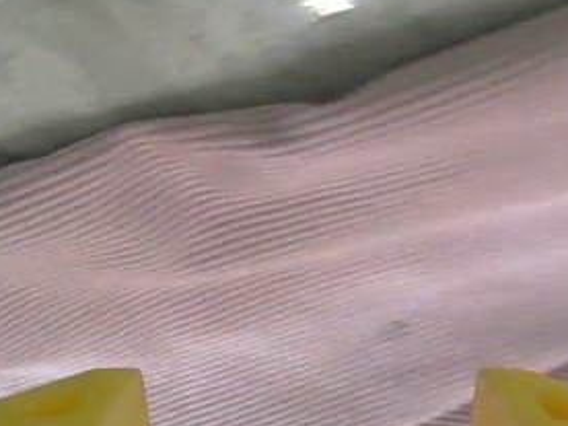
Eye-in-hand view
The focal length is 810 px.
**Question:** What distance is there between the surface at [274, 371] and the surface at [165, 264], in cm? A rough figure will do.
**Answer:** They're about 5 cm apart.

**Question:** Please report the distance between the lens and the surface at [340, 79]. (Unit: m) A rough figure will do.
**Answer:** It's 0.12 m away.

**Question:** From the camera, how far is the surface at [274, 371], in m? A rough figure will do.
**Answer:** Estimated at 0.18 m.

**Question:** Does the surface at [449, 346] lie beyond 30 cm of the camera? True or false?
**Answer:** false

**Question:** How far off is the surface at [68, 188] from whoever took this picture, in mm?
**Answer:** About 130 mm from the camera.

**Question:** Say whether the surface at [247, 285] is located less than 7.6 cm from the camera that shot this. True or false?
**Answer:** false

